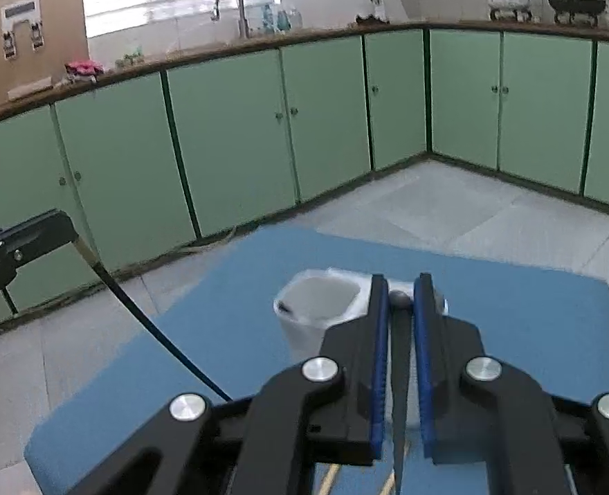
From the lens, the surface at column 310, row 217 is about 1892 millimetres away.
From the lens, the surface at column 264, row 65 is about 1554 millimetres away.
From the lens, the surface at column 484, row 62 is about 1703 millimetres away.
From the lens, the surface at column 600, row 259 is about 1251 millimetres away.
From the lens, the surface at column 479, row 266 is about 575 millimetres away.
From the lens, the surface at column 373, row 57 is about 1824 millimetres away.
